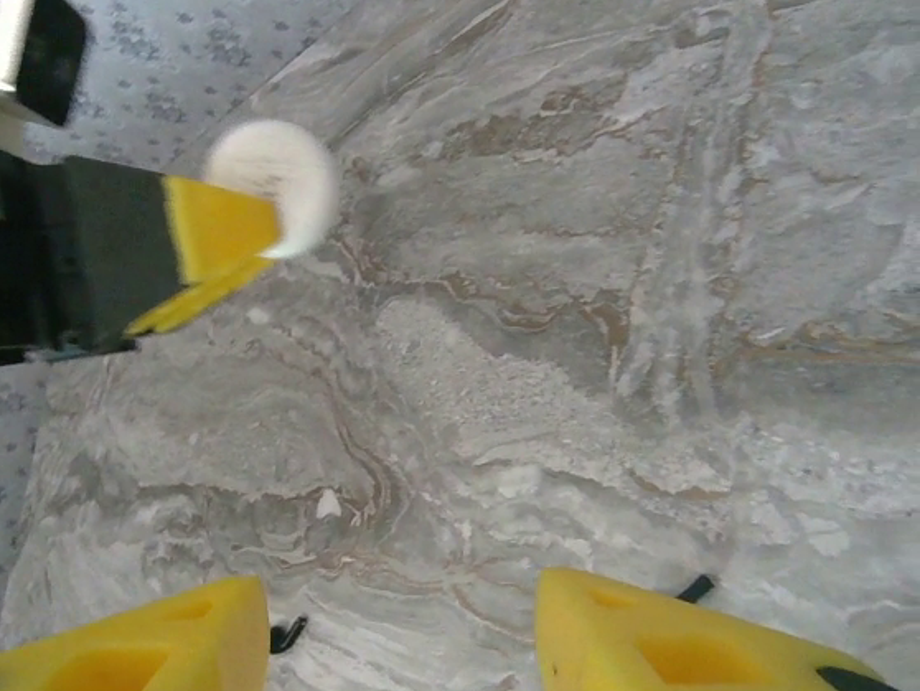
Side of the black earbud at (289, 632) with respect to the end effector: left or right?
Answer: left
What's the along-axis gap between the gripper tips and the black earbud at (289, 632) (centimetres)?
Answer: 20.6
